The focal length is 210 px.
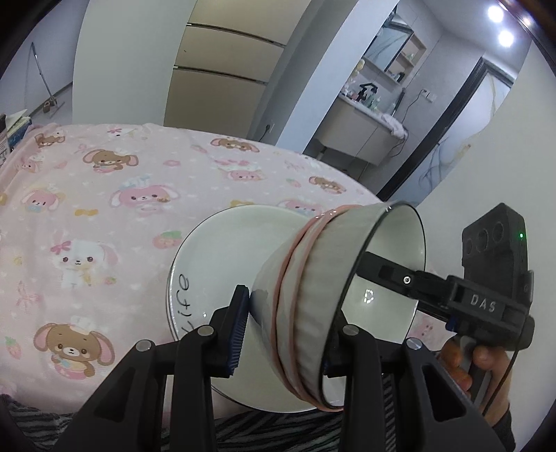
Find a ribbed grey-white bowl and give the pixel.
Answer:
(313, 278)

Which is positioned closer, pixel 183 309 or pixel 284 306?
pixel 284 306

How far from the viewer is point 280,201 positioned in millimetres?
340

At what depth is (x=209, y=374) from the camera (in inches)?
2.45

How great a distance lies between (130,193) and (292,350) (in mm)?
271

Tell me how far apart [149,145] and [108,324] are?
0.293m

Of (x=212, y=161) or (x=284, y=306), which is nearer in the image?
(x=284, y=306)

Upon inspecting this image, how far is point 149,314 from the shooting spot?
158 millimetres

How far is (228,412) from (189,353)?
0.130 m

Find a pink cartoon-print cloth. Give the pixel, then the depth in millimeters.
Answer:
(104, 209), 199 millimeters

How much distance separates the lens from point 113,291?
155 mm

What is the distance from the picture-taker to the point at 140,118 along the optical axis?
119.9 cm

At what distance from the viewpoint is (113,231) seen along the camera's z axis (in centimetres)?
18.9

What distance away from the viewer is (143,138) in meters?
0.299

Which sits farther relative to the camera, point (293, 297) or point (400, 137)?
point (400, 137)

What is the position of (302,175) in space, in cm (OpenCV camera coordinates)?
(5.1, -12.0, 42.4)

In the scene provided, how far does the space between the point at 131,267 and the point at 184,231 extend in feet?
0.250

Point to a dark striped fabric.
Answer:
[261,428]

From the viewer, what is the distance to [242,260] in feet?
0.725

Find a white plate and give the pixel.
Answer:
[215, 250]

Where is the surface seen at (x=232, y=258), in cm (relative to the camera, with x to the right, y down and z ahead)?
(-4.6, 2.4, 21.6)
